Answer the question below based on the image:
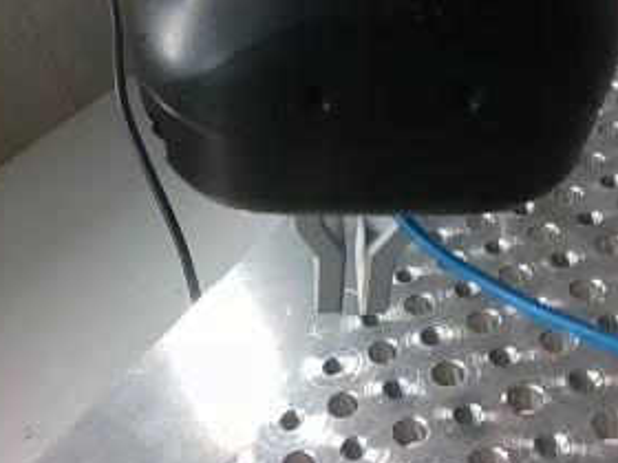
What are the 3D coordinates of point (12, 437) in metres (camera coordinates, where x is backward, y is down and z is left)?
(-1.205, 0.376, 0.541)

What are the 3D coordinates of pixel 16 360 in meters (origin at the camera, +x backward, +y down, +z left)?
(-1.395, 0.271, 0.614)

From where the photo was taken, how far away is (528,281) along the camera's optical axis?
189 mm

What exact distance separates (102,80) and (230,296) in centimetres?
256.4

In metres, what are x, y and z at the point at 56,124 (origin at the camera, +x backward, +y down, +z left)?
(-2.468, -0.389, 0.921)

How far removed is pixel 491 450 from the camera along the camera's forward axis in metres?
0.151

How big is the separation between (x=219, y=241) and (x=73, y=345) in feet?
1.242

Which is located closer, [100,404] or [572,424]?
[572,424]

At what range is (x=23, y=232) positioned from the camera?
186.5 cm

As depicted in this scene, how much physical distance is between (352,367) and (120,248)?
60.75 inches

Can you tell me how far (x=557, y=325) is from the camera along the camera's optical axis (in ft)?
0.552

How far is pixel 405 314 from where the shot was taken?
0.631 feet

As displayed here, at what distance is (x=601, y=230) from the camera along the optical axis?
0.197 meters

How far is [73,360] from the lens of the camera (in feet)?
4.388

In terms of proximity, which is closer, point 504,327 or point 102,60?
point 504,327

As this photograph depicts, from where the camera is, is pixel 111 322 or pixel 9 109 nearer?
pixel 111 322

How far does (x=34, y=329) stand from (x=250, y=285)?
54.76 inches

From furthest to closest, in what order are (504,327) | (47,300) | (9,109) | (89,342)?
1. (9,109)
2. (47,300)
3. (89,342)
4. (504,327)

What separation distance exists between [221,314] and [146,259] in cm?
140.1

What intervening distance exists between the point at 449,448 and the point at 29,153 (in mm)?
2431

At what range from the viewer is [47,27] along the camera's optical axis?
238.6cm

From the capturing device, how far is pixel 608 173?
218mm

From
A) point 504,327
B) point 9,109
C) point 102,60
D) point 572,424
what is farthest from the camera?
point 102,60
